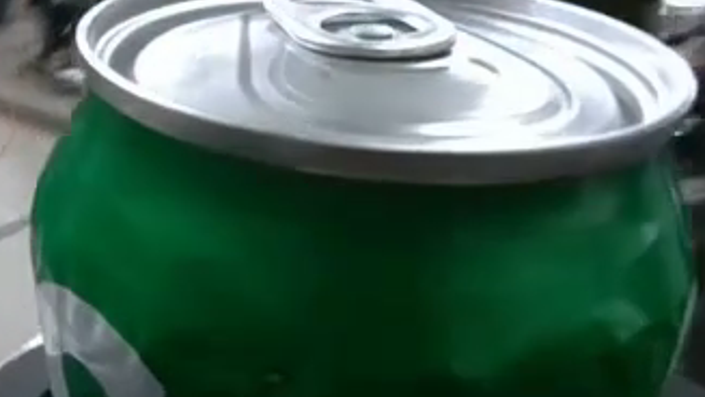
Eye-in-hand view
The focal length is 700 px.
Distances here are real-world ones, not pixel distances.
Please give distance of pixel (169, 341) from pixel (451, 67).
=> 3.7 centimetres
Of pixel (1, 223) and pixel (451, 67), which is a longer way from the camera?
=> Pixel (1, 223)
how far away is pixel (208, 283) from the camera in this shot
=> 5.4 centimetres
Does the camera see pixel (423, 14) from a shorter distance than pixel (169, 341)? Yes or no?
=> No
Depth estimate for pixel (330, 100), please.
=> 6.3 centimetres
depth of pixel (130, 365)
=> 5.8 centimetres
